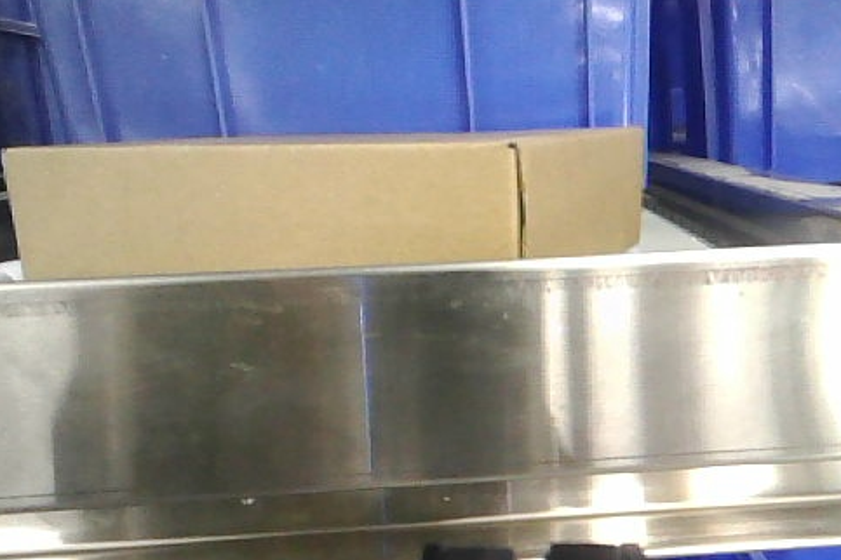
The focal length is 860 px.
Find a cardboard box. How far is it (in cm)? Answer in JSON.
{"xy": [322, 204], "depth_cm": 29.4}
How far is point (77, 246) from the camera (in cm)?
33.5
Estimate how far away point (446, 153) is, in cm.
28.4
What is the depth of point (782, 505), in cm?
27.4
